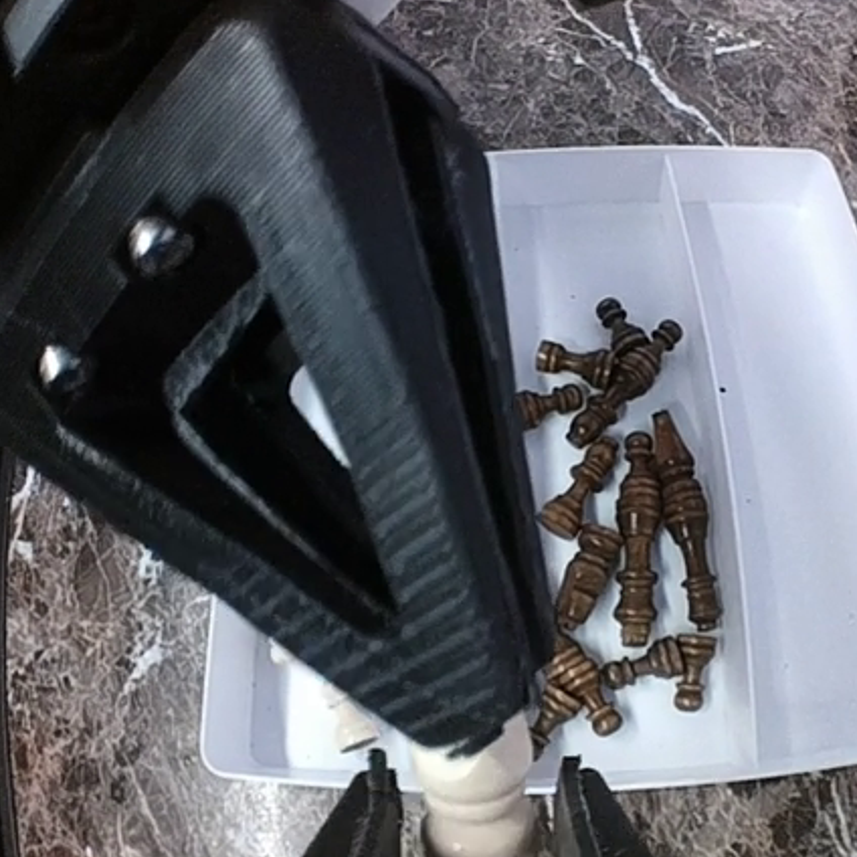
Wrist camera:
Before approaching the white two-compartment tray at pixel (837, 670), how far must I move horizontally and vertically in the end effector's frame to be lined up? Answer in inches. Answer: Move the gripper 5.4 in right and 3.4 in down.
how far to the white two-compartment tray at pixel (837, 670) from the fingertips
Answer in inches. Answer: 7.6 in in a straight line.
